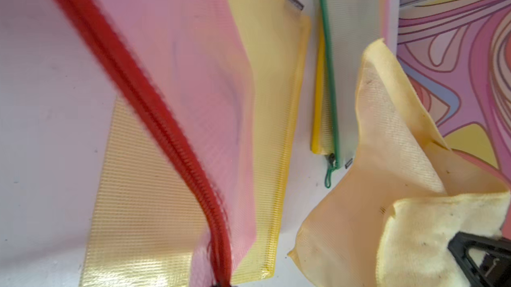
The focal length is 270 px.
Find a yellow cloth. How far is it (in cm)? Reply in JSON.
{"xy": [410, 195], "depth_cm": 21.7}
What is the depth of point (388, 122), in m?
0.221
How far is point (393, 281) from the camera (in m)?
0.219
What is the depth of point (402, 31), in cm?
67.3
